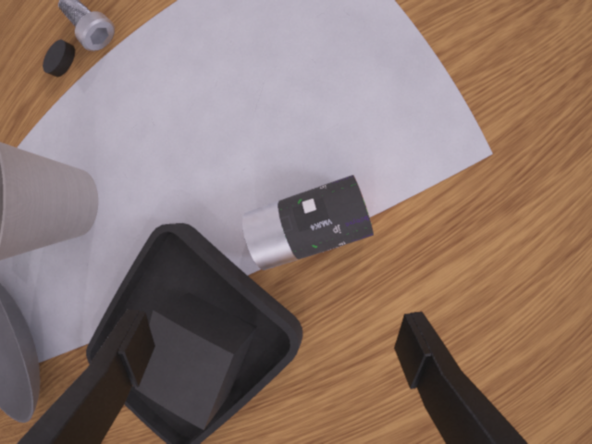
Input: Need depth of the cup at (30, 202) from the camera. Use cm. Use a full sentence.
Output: The camera is separated from the cup at (30, 202) by 14 centimeters.
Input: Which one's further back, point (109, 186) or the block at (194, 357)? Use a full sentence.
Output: Checking point (109, 186) against the block at (194, 357), the farther from the camera turns out to be point (109, 186).
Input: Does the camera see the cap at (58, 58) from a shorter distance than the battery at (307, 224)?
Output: Nope.
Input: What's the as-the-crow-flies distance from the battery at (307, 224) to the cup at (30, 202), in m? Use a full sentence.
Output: As the crow flies, the battery at (307, 224) to the cup at (30, 202) is 0.16 meters.
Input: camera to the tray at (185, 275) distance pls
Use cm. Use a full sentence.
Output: The z-distance from the camera to the tray at (185, 275) is 19 centimeters.
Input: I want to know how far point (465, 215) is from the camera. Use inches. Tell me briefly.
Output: Point (465, 215) is at a depth of 7 inches.
